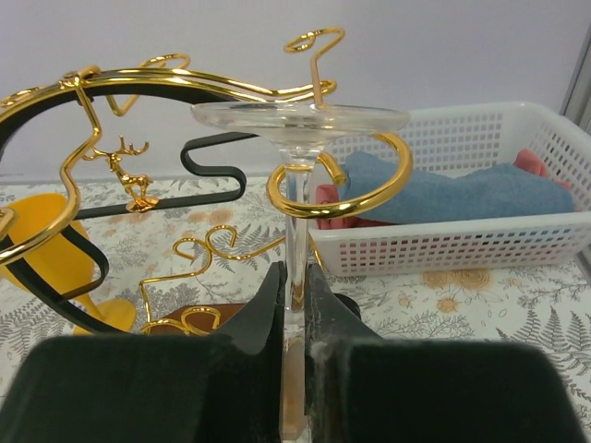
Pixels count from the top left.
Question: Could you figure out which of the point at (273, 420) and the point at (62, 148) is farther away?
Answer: point at (62, 148)

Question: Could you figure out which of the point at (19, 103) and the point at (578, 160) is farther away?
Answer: point at (578, 160)

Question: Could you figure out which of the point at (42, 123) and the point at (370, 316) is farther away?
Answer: point at (42, 123)

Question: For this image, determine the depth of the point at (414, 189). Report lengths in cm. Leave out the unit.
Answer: 37

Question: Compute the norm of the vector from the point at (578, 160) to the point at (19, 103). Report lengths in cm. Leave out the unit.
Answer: 53

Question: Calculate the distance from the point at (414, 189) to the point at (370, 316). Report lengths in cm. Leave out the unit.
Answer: 14

